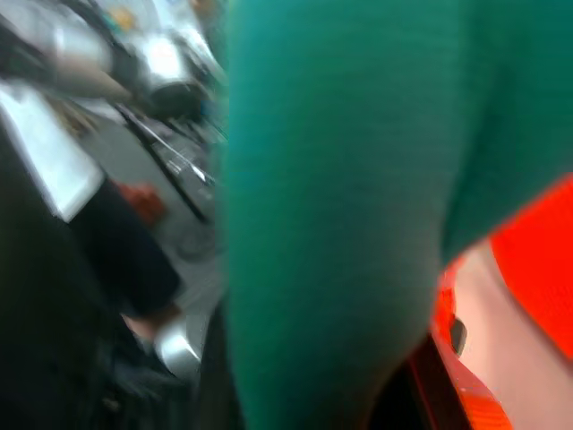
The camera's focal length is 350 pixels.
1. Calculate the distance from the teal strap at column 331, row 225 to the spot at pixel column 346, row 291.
0.4 inches
